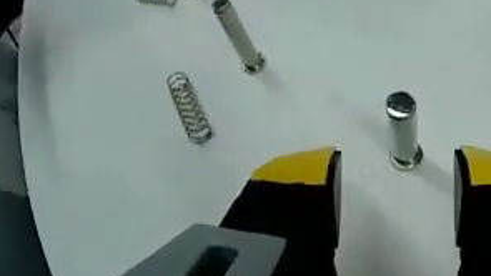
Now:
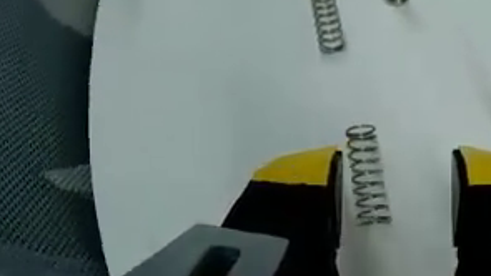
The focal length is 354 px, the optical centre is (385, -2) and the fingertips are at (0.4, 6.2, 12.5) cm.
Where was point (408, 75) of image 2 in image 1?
[280, 136]
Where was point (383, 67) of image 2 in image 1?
[255, 136]
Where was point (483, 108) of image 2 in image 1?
[364, 140]
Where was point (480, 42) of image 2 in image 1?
[342, 79]
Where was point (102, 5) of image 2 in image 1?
[25, 159]
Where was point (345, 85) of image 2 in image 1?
[222, 166]
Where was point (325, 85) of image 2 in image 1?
[205, 172]
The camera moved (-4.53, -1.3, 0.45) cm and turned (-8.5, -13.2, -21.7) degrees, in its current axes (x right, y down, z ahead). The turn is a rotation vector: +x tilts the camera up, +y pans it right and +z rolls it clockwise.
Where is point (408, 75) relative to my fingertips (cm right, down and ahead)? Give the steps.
Match in image 1: (280, 136)
Lens distortion: too large to triangulate
Depth ≈ 19.6 cm
Right of the camera = (x − centre x) × depth ÷ focal length = (408 − 385) × 19.6 ÷ 354 = 1.3 cm
Down from the camera = (y − centre y) × depth ÷ focal length = (75 − (-2)) × 19.6 ÷ 354 = 4.3 cm
From the fingertips = (right, down, depth) − fingertips = (1.3, 4.3, 19.6) − (0.4, 6.2, 12.5) = (0.9, -1.9, 7.1) cm
Between the fingers? no
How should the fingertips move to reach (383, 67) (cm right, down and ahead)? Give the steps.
Match in image 1: (255, 136)
Lens distortion: too large to triangulate
Depth ≈ 20.0 cm
Right of the camera = (x − centre x) × depth ÷ focal length = (383 − 385) × 20.0 ÷ 354 = -0.1 cm
Down from the camera = (y − centre y) × depth ÷ focal length = (67 − (-2)) × 20.0 ÷ 354 = 3.9 cm
From the fingertips = (right, down, depth) − fingertips = (-0.1, 3.9, 20.0) − (0.4, 6.2, 12.5) = (-0.5, -2.3, 7.5) cm
Between the fingers? no
